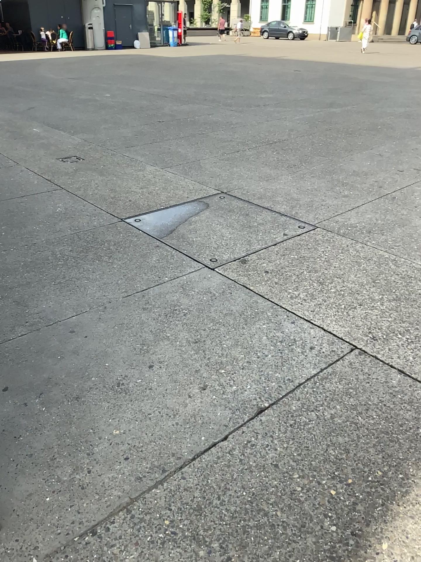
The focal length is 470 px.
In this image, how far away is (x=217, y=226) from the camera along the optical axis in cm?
397

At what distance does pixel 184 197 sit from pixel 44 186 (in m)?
1.47

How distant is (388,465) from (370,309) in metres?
1.20

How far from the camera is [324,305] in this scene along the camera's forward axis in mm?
2879

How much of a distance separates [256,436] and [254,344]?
645mm

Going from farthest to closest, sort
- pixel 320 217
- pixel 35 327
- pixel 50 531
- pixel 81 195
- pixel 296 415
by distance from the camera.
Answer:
1. pixel 81 195
2. pixel 320 217
3. pixel 35 327
4. pixel 296 415
5. pixel 50 531

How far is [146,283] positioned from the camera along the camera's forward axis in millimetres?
3076

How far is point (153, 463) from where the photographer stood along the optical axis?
5.93ft

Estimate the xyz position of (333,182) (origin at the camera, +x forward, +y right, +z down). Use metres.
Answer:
(5.00, 1.32, -0.99)

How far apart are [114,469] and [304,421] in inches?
32.1

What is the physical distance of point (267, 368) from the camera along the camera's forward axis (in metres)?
2.33

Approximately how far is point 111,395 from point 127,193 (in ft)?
9.35

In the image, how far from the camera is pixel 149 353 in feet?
7.95

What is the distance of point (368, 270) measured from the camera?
3318 millimetres

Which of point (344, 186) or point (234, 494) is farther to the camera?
point (344, 186)

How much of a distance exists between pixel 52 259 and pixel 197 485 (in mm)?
2157

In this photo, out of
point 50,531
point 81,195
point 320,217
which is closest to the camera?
point 50,531

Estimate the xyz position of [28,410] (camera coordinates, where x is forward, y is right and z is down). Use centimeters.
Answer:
(204, -79, 59)

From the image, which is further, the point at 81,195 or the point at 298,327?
the point at 81,195

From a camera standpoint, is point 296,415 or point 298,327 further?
point 298,327

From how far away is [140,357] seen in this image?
2389 mm

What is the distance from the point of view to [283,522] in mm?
1600

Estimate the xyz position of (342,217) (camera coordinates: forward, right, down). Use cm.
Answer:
(419, 119, -51)
